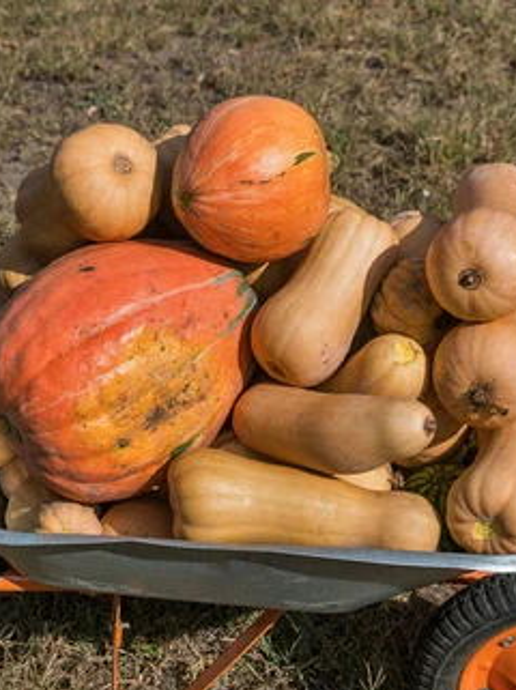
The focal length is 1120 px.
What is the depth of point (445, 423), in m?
2.469
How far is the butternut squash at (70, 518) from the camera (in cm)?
239.6
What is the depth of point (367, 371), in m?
2.311
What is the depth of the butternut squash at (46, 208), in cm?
263.3
